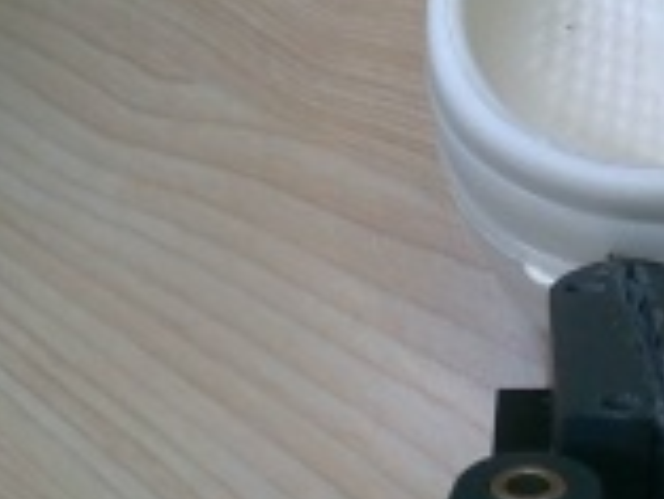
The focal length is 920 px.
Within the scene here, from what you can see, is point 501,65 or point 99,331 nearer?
point 501,65

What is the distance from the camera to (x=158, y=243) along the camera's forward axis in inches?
8.28

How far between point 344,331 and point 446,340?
0.069 feet

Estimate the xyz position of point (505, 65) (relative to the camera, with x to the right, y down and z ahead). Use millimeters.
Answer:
(21, -23, 112)

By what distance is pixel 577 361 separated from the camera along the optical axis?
0.083 metres

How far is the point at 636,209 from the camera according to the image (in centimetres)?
9.1

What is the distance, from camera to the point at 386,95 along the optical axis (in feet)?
0.667

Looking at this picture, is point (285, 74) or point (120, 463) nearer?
point (120, 463)

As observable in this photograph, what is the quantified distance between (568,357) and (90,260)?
0.497 feet

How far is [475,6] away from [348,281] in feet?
0.266

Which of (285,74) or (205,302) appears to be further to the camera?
(285,74)

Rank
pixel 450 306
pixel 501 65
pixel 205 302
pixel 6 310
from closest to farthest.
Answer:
pixel 501 65 → pixel 450 306 → pixel 205 302 → pixel 6 310

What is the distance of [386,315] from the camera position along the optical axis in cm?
17.6

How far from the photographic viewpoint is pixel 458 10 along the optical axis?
10.9cm

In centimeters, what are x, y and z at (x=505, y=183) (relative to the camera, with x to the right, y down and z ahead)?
(1.9, -0.7, 10.0)

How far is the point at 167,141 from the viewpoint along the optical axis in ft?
0.739

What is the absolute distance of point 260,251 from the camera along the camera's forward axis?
0.197 m

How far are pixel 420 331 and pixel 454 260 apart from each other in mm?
16

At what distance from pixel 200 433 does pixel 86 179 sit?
0.077 meters

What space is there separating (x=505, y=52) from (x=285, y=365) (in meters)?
0.087

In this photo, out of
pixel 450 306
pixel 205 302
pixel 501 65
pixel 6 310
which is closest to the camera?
pixel 501 65

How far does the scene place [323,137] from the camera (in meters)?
0.205

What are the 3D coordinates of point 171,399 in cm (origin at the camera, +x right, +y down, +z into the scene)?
(-3.0, 2.9, 18.8)
